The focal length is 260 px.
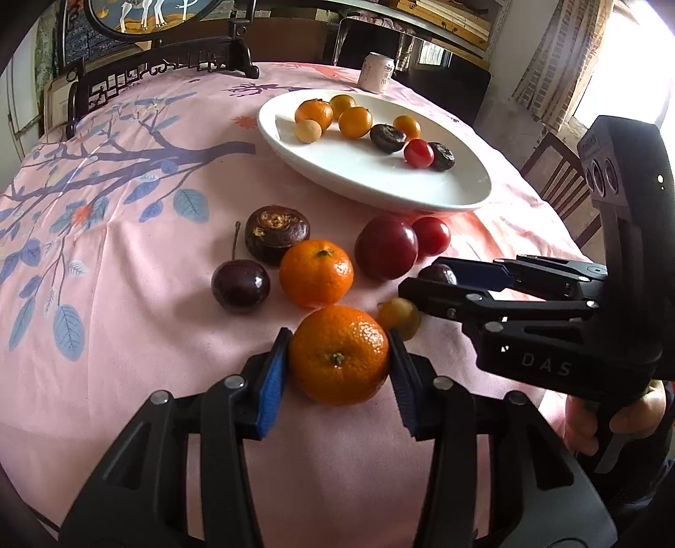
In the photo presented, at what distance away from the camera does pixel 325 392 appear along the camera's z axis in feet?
0.306

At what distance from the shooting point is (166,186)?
0.560 feet

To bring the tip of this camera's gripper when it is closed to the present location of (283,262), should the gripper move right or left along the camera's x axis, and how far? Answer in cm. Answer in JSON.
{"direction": "left", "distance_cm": 2.7}

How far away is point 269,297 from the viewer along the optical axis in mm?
139

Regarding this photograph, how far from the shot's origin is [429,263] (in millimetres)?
183

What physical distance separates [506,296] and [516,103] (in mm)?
1594

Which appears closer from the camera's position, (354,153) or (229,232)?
(229,232)

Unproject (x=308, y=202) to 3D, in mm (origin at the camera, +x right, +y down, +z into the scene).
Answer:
(-22, -49, 191)

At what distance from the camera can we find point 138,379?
9.1 centimetres

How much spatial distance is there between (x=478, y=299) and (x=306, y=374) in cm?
8.2

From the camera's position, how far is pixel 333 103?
269 mm

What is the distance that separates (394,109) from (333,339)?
1.124 feet

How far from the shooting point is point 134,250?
0.429 ft

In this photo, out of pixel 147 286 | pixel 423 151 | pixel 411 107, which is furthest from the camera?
pixel 411 107

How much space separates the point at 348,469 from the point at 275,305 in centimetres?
9.3

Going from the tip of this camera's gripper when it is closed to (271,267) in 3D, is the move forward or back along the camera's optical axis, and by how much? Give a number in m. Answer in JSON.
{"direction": "forward", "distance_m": 0.019}

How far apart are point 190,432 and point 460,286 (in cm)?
13.2

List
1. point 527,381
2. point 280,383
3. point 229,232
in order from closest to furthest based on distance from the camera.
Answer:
point 527,381, point 280,383, point 229,232

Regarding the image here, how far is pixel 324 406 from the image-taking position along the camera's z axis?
0.110 metres

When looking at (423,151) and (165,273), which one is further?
(423,151)

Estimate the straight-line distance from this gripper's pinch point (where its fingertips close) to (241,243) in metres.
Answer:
0.082

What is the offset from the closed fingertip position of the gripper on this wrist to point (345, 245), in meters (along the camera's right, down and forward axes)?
(0.006, -0.050, 0.044)

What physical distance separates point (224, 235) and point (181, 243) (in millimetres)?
30

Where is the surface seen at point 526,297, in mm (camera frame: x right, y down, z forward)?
(164, 26, 180)

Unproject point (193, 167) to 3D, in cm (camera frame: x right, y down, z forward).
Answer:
(-12.6, -8.8, 18.9)

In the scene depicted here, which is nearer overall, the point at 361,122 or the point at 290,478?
the point at 290,478

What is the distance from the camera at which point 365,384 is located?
0.306 feet
